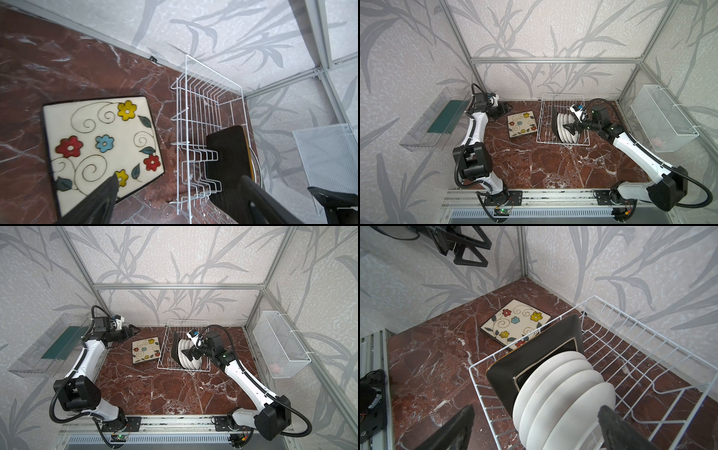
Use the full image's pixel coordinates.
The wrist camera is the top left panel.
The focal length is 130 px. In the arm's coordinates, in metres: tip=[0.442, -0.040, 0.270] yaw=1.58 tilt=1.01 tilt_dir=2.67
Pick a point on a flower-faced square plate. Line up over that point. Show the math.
Flower-faced square plate: pixel (101, 143)
Where the gripper would land: (110, 172)
Error right in the image ≈ -0.029 m
Error up in the image ≈ 0.055 m
Image right, in the arm's axes = (cos(yaw), sin(yaw)) = (cos(1.58), sin(1.58)) = (-0.009, 1.000)
Image up, in the arm's axes = (-sin(yaw), cos(yaw)) = (-1.000, -0.009)
Move = error right * image right + error up * image up = -0.029 * (-0.009, 1.000) + 0.055 * (-1.000, -0.009) = (-0.055, -0.029) m
New position = tip + move = (0.442, -0.040) + (-0.055, -0.029) = (0.387, -0.069) m
Length of the move = sqrt((-0.055)^2 + (-0.029)^2) = 0.062 m
Lined up already (within 0.02 m)? 0.062 >= 0.02, so no
